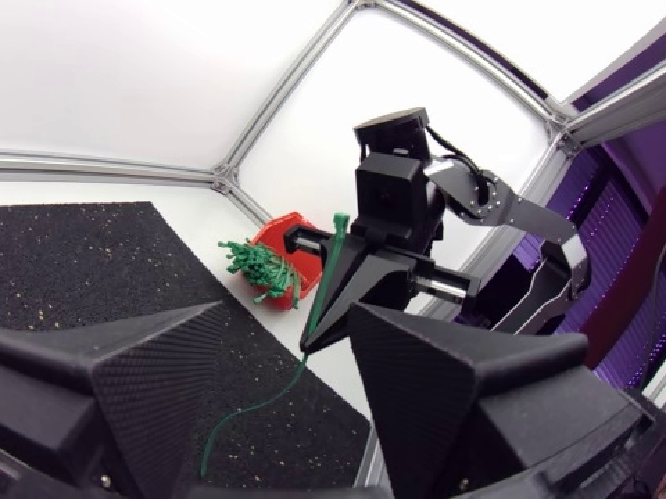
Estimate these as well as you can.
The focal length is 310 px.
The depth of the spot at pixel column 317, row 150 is 0.847 m.
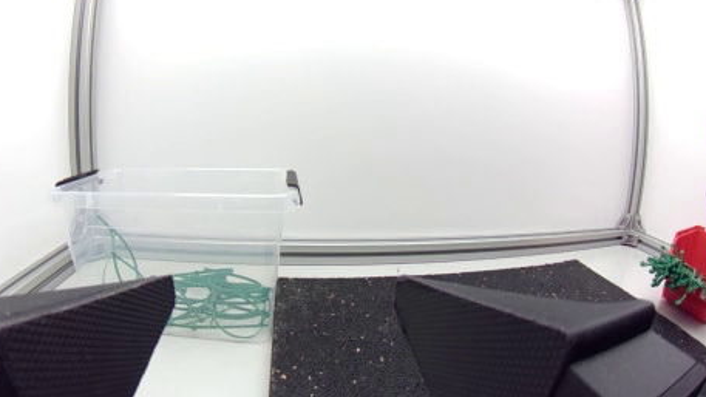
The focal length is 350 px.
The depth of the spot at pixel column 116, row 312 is 0.056 m.
